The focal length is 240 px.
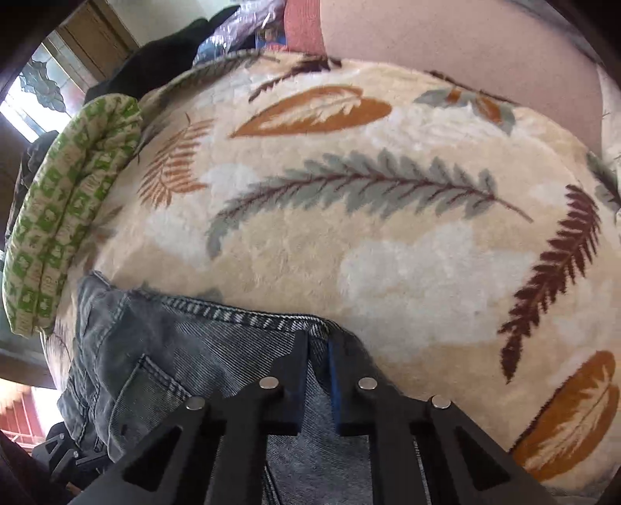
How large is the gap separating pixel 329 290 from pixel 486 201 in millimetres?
137

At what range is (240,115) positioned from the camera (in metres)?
0.25

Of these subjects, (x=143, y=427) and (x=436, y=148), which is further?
(x=436, y=148)

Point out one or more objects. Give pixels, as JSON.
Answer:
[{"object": "rolled green-patterned quilt", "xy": [65, 217]}]

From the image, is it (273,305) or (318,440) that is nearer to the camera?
(318,440)

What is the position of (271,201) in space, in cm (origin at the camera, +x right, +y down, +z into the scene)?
(-3.4, -5.7, 18.0)

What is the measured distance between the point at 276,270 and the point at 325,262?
0.111 feet

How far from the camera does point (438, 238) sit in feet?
0.46

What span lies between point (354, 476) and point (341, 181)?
0.642 ft

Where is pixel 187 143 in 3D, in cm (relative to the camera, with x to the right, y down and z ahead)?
(-16.8, -17.3, 25.1)

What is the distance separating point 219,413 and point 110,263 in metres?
0.27

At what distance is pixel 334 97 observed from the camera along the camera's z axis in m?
0.22

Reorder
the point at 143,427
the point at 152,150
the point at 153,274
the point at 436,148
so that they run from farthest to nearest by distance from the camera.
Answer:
the point at 152,150, the point at 153,274, the point at 436,148, the point at 143,427

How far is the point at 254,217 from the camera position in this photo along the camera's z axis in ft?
0.59

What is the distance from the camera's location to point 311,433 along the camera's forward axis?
0.10 meters

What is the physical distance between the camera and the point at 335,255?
0.502 ft

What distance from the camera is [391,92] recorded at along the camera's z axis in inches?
7.97

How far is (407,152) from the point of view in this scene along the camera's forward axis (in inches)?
6.62
